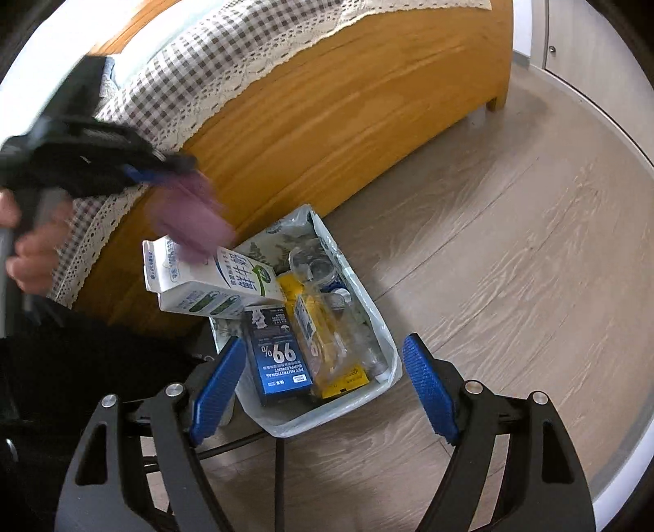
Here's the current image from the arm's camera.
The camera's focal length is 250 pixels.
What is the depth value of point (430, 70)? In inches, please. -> 12.5 in
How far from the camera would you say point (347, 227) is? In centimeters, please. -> 55.6 cm
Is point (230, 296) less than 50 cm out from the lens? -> yep
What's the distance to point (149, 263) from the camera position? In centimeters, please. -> 23.9 cm
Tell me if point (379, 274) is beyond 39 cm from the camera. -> yep
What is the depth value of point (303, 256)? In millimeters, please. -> 405 mm
